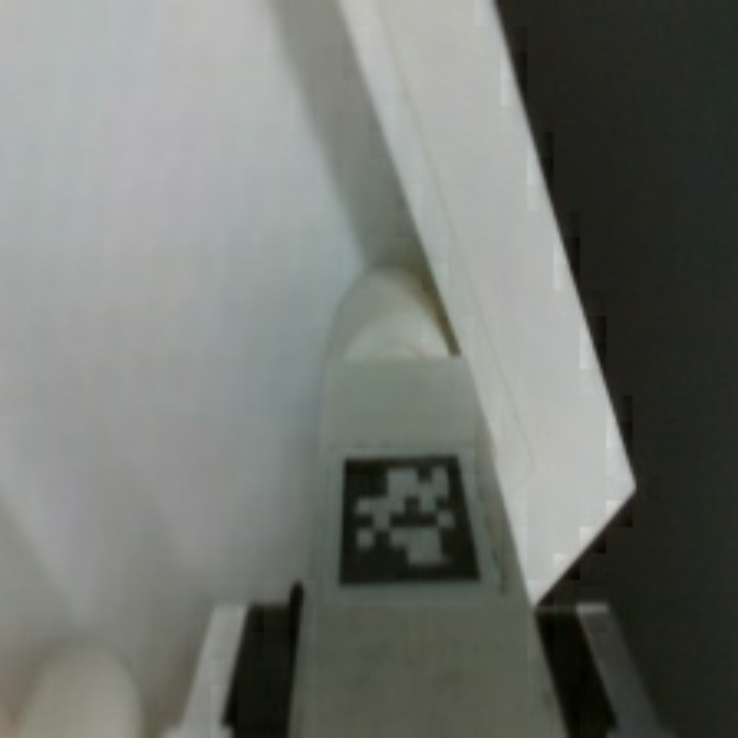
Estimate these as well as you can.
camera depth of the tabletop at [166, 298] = 0.143 m
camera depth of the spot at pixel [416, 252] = 0.143 m
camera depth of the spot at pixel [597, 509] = 0.135 m
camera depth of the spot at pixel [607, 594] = 0.173 m
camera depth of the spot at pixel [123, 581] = 0.157 m
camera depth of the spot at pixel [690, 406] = 0.162 m
